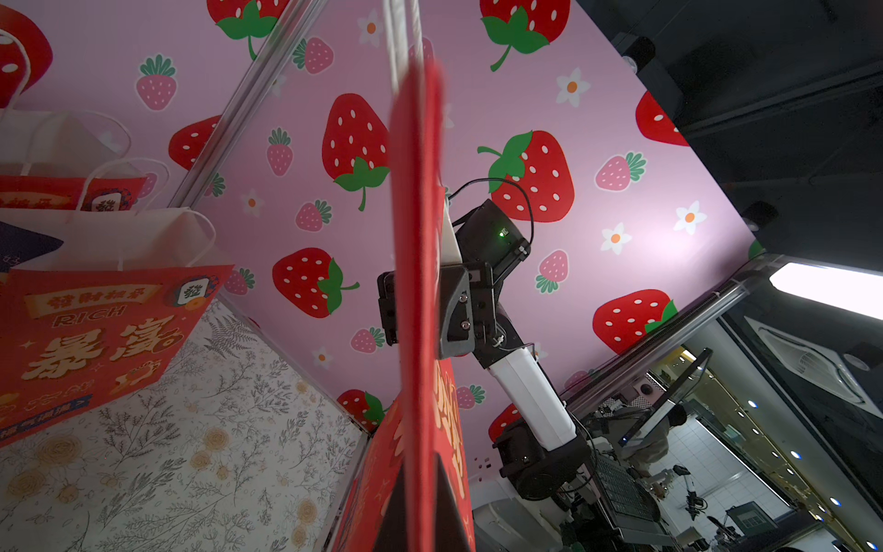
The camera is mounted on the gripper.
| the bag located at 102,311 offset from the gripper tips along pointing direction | 22.3 centimetres |
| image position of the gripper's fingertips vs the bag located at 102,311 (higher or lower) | lower |
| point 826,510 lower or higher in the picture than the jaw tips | lower |
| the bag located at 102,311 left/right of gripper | left |
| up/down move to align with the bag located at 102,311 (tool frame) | down 8.4 centimetres |
